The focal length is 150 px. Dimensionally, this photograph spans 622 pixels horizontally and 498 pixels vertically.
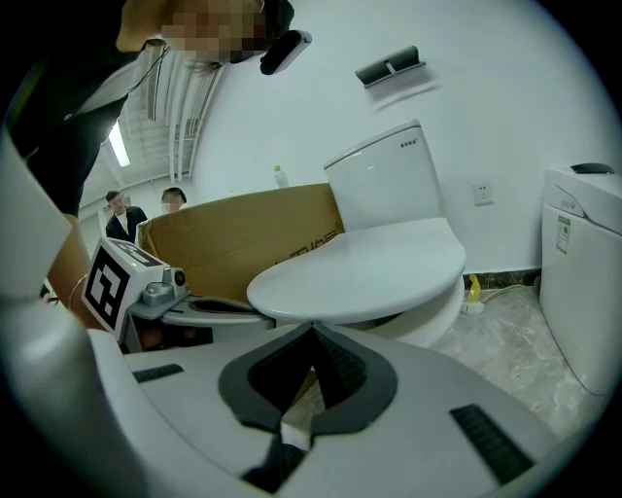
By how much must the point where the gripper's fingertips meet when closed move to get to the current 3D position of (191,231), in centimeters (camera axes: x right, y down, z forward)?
(-23.5, -9.1, 13.7)

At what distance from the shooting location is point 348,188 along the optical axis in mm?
488

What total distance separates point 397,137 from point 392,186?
0.145 meters

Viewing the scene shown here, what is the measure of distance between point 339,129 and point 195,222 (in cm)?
76.5

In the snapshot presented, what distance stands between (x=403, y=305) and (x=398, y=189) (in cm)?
40.3

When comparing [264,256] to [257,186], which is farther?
[257,186]

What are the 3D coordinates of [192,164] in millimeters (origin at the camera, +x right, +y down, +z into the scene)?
(-2568, -1822, 2351)

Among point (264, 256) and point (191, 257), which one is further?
point (264, 256)

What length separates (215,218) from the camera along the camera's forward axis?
279 millimetres

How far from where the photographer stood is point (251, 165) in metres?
1.176

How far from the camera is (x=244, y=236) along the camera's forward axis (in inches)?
12.86

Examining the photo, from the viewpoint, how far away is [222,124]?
1.236 metres

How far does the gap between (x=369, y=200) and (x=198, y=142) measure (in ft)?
10.171

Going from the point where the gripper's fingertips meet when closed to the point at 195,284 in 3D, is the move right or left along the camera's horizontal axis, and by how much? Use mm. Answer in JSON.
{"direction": "left", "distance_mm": 226}

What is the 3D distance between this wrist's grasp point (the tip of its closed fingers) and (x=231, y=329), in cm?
6.6

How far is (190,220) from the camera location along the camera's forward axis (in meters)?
0.241

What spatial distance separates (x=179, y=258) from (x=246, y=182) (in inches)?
53.69

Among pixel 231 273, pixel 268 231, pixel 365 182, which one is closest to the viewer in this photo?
pixel 231 273

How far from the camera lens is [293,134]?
0.787 metres

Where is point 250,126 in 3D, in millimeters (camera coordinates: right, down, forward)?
(-541, -1064, 989)

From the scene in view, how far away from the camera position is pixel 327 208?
0.562m

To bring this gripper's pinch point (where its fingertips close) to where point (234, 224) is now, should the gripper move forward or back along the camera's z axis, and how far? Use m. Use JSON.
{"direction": "forward", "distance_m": 0.204}

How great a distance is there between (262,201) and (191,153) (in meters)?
3.276

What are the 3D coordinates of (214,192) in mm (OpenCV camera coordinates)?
(-1584, -930, 2007)

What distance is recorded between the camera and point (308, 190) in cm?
49.2

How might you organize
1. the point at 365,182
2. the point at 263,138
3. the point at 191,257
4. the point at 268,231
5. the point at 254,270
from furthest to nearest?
1. the point at 263,138
2. the point at 365,182
3. the point at 268,231
4. the point at 254,270
5. the point at 191,257

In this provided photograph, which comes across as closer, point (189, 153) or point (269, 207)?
point (269, 207)
